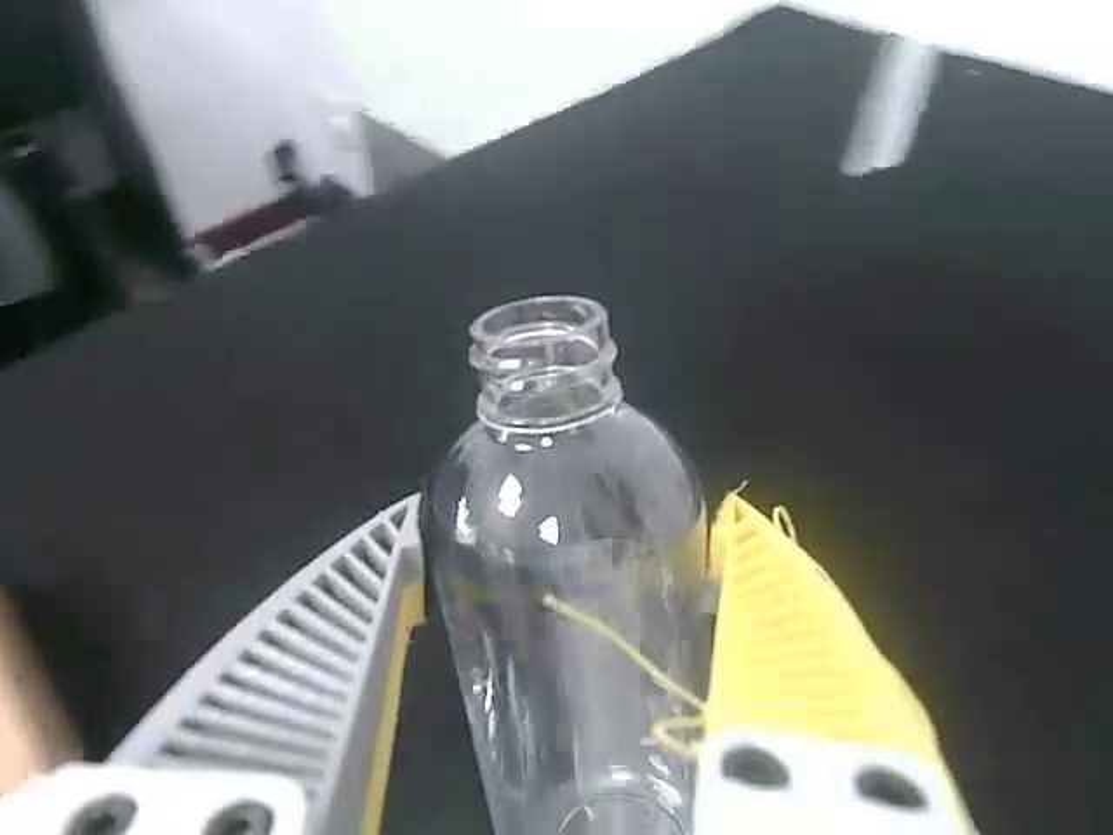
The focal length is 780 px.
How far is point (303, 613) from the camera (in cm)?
10.1
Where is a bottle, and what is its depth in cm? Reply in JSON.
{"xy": [566, 496], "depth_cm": 11.4}
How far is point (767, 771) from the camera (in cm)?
7.8
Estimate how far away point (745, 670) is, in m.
0.095
